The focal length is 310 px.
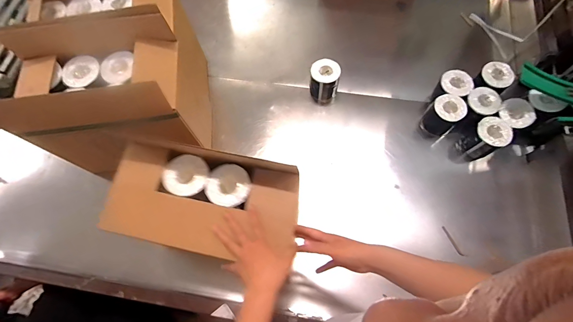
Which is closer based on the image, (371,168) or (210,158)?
(210,158)

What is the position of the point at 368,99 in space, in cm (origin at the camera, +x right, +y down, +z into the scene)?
(29.1, -21.8, 108.8)

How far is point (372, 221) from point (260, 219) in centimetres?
53.4

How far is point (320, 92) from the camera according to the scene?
103.0 centimetres

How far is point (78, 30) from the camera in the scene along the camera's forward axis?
0.74 meters

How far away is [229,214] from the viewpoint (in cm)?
61.0

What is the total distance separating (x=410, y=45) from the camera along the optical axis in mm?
1373

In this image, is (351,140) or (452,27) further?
(452,27)

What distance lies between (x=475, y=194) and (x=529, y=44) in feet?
1.79

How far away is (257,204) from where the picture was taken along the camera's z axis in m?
0.62

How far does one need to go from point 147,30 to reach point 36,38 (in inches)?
9.91

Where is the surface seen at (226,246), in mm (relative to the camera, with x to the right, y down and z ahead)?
(-114, 163, 584)

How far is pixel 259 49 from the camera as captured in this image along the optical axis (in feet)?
4.01

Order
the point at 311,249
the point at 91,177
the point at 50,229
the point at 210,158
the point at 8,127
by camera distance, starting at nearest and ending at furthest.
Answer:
the point at 311,249, the point at 210,158, the point at 8,127, the point at 50,229, the point at 91,177

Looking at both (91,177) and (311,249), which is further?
(91,177)

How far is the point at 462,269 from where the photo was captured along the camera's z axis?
45.5cm

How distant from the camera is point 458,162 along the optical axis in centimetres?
103.6

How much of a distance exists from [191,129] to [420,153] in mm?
728

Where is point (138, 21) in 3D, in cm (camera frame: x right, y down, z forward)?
(-35.5, -33.4, 73.7)

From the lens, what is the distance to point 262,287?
53.3 centimetres

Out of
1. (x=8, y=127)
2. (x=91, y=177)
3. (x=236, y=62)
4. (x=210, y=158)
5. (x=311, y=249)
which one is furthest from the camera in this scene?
(x=236, y=62)

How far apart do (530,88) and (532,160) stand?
0.762ft

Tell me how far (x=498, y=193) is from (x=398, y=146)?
35.3 centimetres
